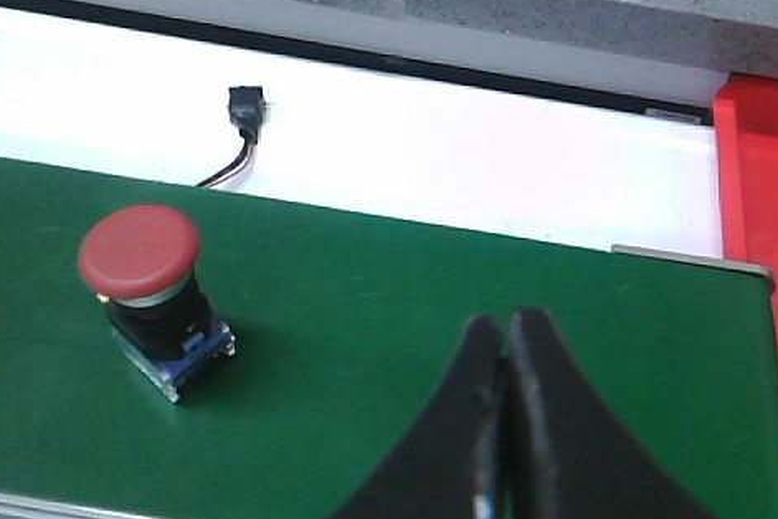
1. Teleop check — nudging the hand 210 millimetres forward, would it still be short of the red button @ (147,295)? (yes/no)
no
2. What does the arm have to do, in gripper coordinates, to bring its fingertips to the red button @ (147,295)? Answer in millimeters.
left by 121 millimetres; down by 67 millimetres; forward by 138 millimetres
